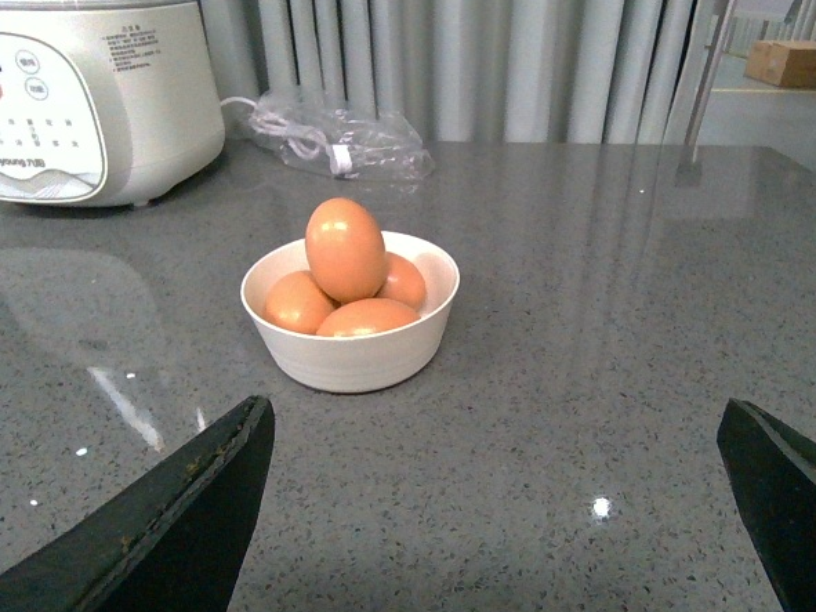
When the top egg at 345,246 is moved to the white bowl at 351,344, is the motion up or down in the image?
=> Down
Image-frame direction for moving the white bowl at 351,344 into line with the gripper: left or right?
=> Right
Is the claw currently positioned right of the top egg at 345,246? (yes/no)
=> Yes
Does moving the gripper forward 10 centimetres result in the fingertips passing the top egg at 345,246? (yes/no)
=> No
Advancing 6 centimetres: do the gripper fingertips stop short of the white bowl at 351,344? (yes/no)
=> Yes
